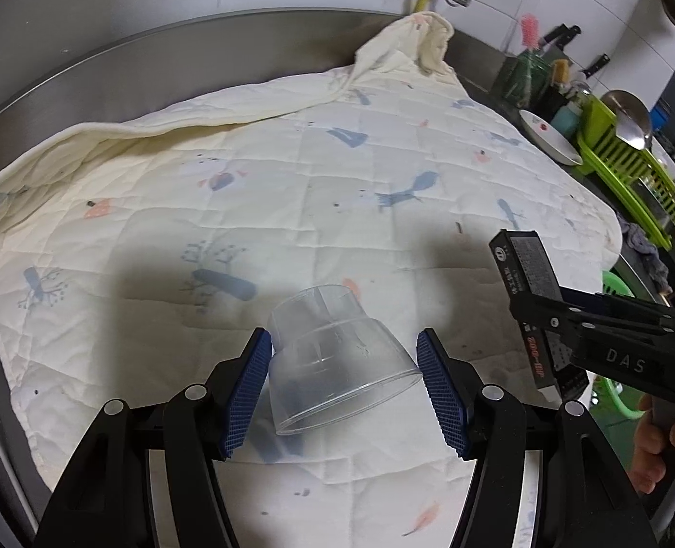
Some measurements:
farther from camera (the spot at (445, 363) vs the spot at (278, 259)):
The spot at (278, 259)
far object the spot at (136, 108) vs the spot at (366, 350):
The spot at (136, 108)
distance camera to the spot at (228, 48):
24 centimetres
distance from camera to the spot at (600, 284):
28 centimetres
the spot at (199, 114) depth (from camera):
22 centimetres
